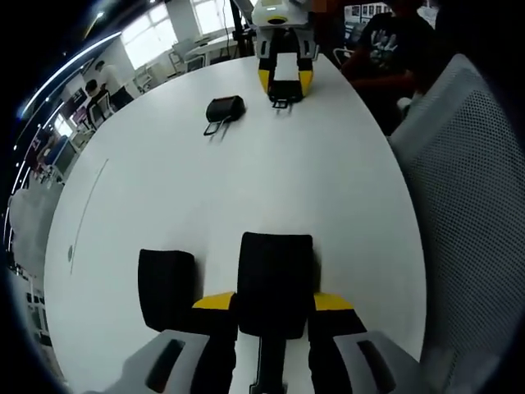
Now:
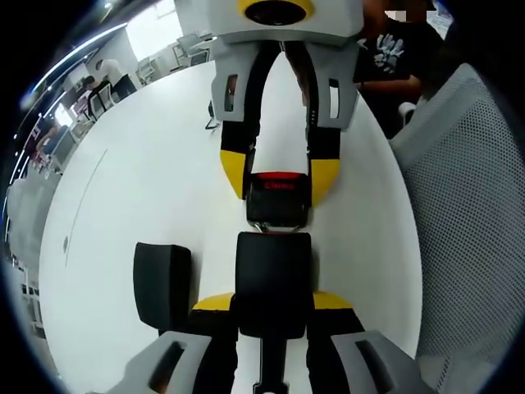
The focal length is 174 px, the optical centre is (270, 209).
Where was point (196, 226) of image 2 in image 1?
[198, 231]
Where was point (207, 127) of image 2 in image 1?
[205, 133]
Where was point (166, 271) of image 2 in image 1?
[169, 276]
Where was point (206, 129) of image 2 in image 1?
[204, 135]
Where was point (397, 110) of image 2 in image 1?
[395, 107]
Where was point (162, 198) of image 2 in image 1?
[164, 204]
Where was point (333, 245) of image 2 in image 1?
[334, 245]
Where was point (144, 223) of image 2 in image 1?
[147, 230]
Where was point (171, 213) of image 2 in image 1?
[174, 218]
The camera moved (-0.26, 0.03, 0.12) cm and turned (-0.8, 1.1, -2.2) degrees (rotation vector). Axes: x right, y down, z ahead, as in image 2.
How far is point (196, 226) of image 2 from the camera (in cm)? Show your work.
Match in image 1: (198, 231)
Lens distortion: small
Without the rotation = (198, 231) rotated by (0.8, -1.1, 2.2) degrees = (193, 226)
Disparity in x = 193 - 196 = -3 px, too small to triangulate
Depth ≈ 15.4 cm
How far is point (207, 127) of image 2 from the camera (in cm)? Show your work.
Match in image 1: (205, 133)
Lens distortion: too large to triangulate
Depth ≈ 21.1 cm
